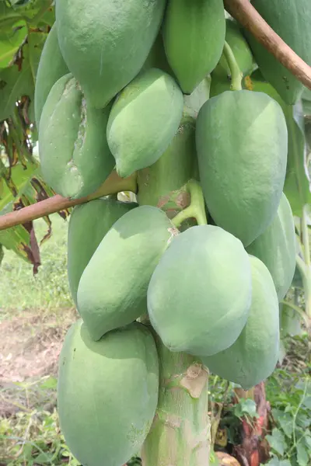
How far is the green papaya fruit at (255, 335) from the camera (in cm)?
51.1
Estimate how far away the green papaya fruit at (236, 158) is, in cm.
50.7
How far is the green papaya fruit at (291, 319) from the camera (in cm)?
238.3
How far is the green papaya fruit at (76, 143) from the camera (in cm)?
52.1
